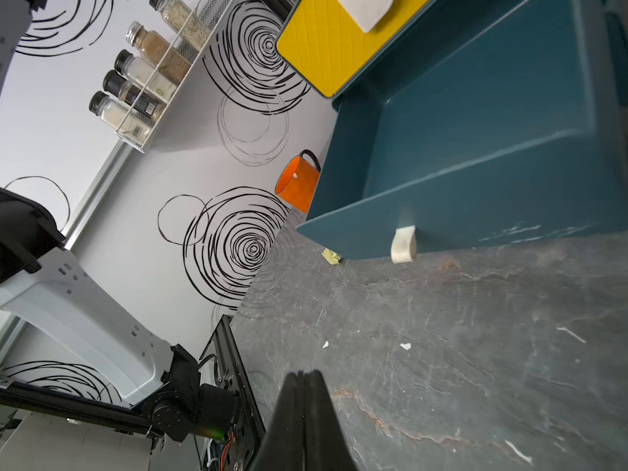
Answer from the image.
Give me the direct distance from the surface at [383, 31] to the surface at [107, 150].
616mm
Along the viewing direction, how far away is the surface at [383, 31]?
210mm
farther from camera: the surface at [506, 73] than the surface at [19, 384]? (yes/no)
No
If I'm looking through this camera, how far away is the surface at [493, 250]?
231mm
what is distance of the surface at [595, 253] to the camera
180mm
